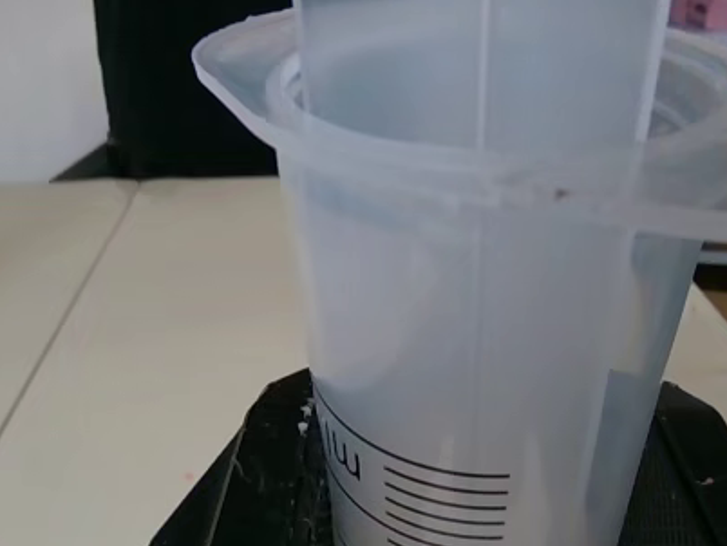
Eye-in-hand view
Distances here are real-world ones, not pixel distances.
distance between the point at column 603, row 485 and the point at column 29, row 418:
0.347 m
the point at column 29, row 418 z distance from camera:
0.355 m
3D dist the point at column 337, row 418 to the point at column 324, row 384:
0.004 m
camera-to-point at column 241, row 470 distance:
0.067 m
